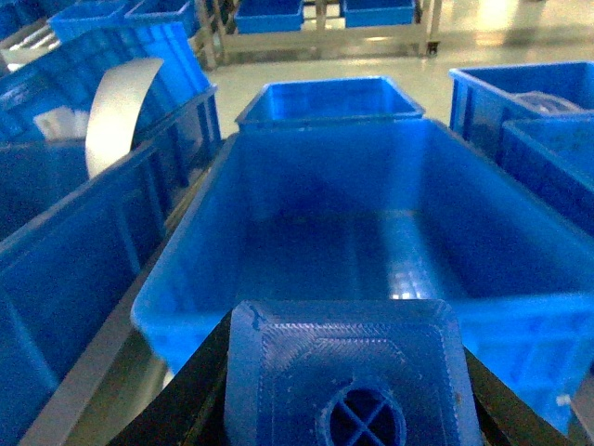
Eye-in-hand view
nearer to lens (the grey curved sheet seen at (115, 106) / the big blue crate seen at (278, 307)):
the big blue crate
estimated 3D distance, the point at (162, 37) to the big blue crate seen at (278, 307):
863 millimetres
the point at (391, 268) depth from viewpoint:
518 millimetres
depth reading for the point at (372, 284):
495 millimetres
